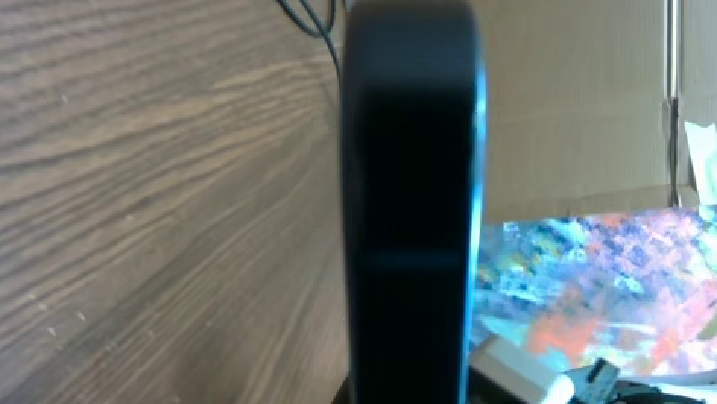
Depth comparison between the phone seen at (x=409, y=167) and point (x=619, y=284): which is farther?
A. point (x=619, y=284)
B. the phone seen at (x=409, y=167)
A.

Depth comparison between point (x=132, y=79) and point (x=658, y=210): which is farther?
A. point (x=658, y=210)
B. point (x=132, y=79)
A.

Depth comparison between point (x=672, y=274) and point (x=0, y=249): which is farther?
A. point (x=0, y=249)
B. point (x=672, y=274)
B.

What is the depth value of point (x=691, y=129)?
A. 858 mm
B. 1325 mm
A.

